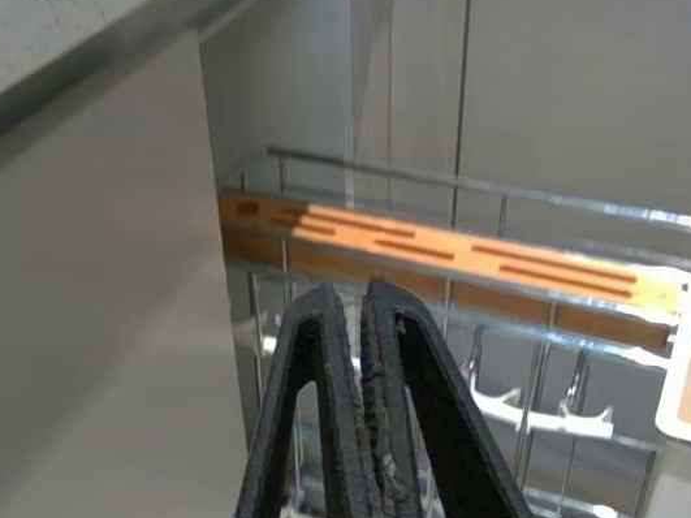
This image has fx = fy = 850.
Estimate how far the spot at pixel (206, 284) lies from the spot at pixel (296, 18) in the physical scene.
roughly 28.6 centimetres
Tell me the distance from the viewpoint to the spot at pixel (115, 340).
roughly 38.5 centimetres
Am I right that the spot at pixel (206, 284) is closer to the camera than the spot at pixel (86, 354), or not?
no
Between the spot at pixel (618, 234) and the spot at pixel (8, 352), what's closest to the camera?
the spot at pixel (8, 352)
